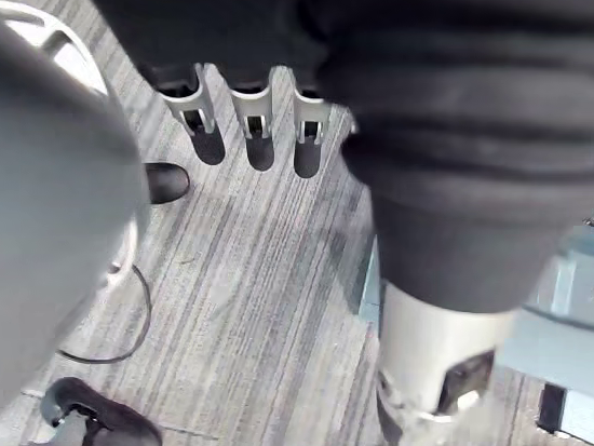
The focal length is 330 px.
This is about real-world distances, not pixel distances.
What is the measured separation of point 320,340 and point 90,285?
0.530 metres

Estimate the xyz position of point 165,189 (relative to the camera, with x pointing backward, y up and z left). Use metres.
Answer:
(-0.568, 0.057, 0.225)

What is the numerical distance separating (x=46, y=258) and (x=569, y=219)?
148 millimetres

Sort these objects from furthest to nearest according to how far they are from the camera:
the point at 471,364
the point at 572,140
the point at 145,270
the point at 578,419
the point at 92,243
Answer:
1. the point at 578,419
2. the point at 145,270
3. the point at 92,243
4. the point at 471,364
5. the point at 572,140

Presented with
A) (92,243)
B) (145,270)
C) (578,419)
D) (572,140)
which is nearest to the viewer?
(572,140)

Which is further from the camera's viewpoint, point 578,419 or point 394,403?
point 578,419

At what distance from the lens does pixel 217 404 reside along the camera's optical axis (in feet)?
1.837

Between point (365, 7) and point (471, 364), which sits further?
point (471, 364)

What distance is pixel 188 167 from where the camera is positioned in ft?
1.960

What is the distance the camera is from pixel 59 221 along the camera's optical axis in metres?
0.118

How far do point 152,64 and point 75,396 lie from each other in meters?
0.588

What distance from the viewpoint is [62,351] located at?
51.0cm

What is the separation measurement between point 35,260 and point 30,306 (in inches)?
0.75

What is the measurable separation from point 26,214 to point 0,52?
47mm

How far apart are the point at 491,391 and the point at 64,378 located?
82.7 centimetres

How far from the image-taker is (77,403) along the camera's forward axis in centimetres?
49.4

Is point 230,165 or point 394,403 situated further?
point 230,165

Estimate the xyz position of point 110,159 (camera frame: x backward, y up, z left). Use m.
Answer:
(-0.156, 0.030, 0.087)

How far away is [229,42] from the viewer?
7.3cm

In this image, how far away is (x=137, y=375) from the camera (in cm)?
53.3

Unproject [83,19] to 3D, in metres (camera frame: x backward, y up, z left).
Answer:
(-0.577, 0.350, 0.367)

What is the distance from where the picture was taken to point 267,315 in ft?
1.976

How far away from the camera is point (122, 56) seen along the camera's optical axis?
590mm
